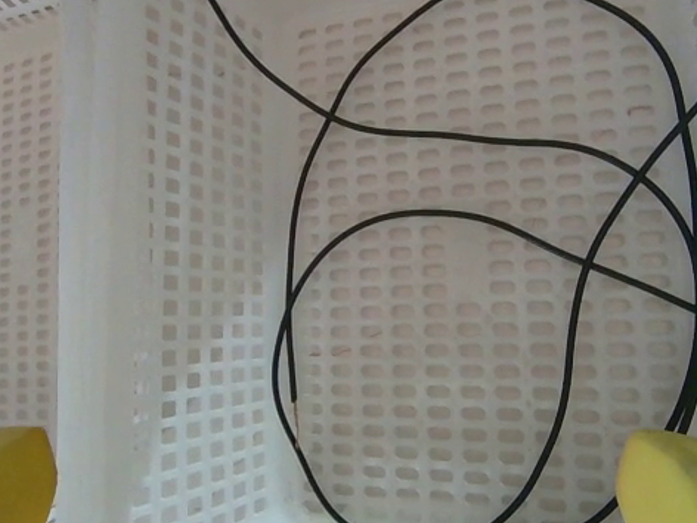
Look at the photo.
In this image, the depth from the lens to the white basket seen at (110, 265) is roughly 220 mm.
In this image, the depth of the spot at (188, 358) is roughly 249 mm.
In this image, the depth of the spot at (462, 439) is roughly 268 mm.
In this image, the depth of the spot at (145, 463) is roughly 225 mm.
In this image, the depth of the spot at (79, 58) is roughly 234 mm.
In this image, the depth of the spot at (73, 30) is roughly 237 mm.
